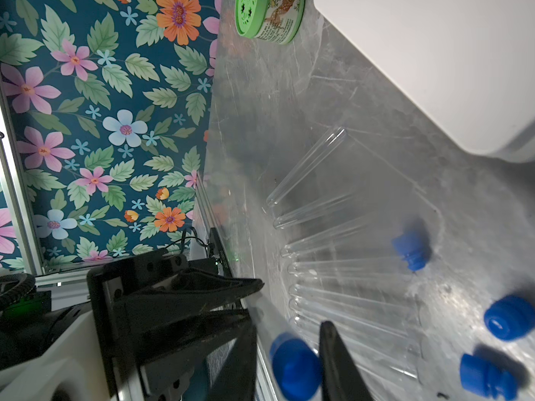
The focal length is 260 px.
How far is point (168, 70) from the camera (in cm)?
59.0
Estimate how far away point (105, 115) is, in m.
0.59
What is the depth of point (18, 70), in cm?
49.7
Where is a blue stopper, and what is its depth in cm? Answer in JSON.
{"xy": [511, 316], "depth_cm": 10.9}
